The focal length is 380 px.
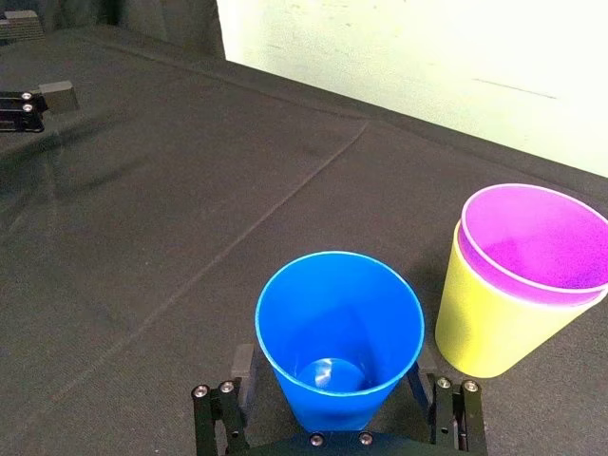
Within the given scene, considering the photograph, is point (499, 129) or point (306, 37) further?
point (306, 37)

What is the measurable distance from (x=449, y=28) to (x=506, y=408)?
576mm

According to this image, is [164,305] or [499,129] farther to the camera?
[499,129]

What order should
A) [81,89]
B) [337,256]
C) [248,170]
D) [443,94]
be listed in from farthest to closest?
[443,94] > [81,89] > [248,170] > [337,256]

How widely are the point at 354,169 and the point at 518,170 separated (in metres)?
0.15

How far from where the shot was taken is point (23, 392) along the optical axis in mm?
204

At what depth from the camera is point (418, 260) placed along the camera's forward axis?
0.27 meters

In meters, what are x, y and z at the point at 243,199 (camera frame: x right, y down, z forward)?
(-0.055, -0.030, 0.320)

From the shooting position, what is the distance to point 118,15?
2.317 ft

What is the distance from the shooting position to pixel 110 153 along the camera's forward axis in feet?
1.22

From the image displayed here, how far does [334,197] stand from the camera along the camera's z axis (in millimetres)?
320

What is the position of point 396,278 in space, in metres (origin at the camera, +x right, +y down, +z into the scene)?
(0.039, 0.020, 0.164)

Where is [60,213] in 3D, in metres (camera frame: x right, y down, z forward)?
(-0.206, -0.017, 0.308)

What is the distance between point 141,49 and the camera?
0.57 meters

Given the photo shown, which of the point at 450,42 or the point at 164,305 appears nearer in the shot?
the point at 164,305

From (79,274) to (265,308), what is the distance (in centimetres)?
17.6

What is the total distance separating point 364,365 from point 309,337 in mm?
34

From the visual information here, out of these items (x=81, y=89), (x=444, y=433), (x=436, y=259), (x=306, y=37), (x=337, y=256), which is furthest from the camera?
(x=306, y=37)

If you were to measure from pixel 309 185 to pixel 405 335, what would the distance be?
7.75 inches

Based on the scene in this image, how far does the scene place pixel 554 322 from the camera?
0.498 ft

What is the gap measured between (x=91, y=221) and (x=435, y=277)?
0.886 ft

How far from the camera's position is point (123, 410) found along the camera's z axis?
197mm

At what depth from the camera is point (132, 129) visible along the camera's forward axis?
0.40 m
